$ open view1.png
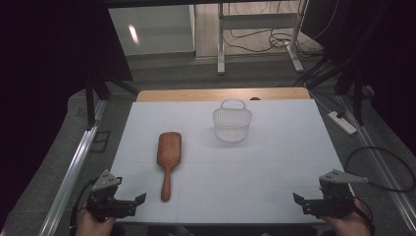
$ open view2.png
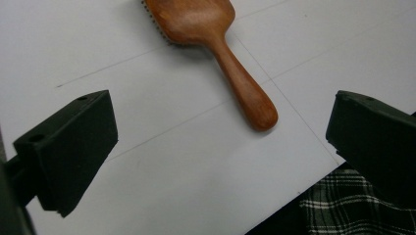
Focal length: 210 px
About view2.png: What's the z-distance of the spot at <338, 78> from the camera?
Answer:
236 millimetres
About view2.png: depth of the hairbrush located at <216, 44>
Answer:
204 millimetres
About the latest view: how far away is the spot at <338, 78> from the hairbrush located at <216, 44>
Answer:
144 millimetres
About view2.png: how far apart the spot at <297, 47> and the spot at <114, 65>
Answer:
208 millimetres
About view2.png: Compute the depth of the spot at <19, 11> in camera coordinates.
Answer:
235 millimetres
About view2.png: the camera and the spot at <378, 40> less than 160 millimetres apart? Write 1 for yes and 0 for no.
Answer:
0
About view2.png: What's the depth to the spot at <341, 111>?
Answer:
80 millimetres
